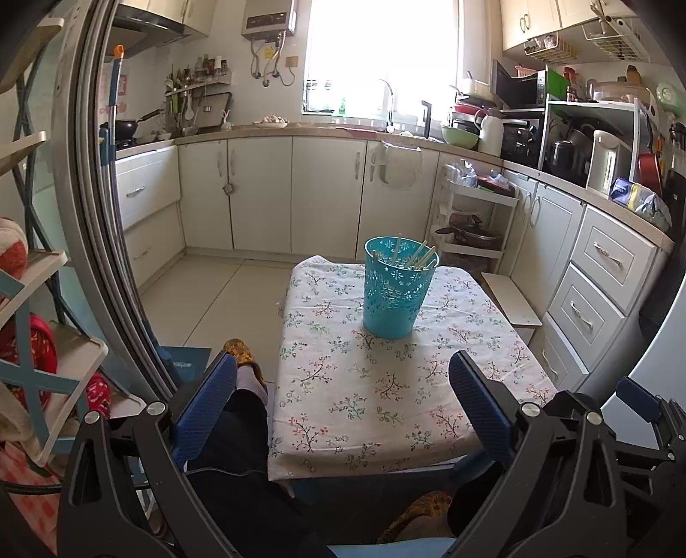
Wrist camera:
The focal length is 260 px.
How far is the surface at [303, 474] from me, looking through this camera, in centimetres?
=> Around 27.0 centimetres.
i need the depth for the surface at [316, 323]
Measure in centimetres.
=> It's 51.3 centimetres away.
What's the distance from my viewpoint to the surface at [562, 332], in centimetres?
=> Somewhere near 69.4 centimetres.
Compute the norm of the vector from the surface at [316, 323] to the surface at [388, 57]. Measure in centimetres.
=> I get 184.4 centimetres.
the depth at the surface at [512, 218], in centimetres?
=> It's roughly 108.5 centimetres from the lens.
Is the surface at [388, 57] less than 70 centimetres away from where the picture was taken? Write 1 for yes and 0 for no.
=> 0
